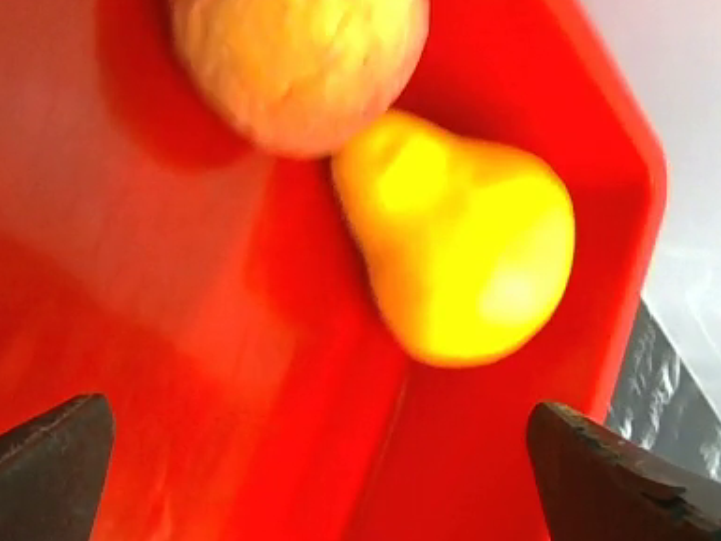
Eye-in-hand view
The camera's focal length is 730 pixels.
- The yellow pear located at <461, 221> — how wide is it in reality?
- Around 0.070 meters
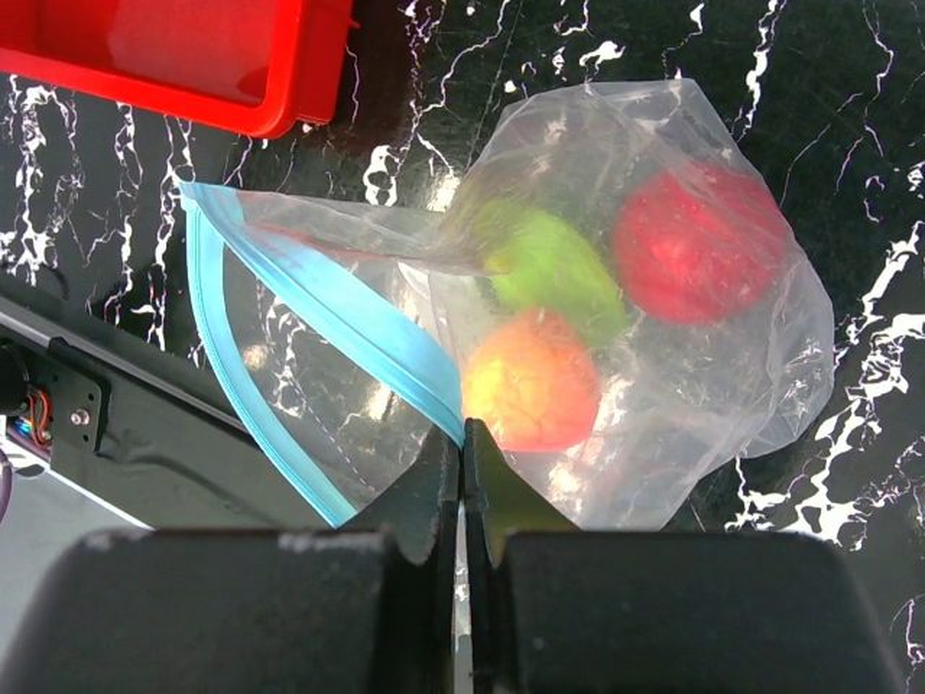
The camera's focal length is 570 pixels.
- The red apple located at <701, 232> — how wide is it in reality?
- Around 0.094 meters
